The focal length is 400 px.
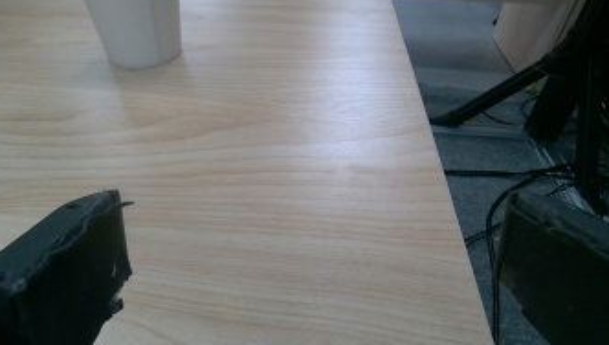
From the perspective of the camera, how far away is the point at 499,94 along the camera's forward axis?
134.4cm

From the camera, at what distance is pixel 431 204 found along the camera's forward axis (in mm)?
182

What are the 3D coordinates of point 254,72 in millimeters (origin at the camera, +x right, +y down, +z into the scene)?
(-35, -68, 273)

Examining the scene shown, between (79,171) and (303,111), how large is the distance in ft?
0.41

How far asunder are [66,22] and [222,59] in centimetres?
16.2

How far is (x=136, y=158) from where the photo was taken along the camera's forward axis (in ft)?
0.65

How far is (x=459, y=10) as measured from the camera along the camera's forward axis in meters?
2.38

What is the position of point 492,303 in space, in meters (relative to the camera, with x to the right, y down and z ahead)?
(0.409, 0.288, 0.889)

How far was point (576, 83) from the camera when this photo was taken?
1.22m

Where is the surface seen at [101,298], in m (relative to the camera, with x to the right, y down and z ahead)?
(-0.041, 0.025, 0.076)

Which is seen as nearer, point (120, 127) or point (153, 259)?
point (153, 259)

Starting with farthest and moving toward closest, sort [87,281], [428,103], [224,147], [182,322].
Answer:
1. [428,103]
2. [224,147]
3. [182,322]
4. [87,281]

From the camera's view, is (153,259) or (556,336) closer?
(556,336)

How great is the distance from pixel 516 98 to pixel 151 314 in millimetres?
1743

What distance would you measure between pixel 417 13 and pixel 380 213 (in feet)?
7.92

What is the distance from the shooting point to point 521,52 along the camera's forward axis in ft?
5.73

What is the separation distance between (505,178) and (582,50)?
40.1 centimetres

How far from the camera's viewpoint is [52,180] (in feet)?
0.60

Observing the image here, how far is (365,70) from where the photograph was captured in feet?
0.92

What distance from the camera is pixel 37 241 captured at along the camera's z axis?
2.56 inches

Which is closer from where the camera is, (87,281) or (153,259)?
(87,281)

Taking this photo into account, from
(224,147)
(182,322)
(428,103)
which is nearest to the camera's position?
(182,322)

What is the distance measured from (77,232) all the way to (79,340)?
0.064 feet
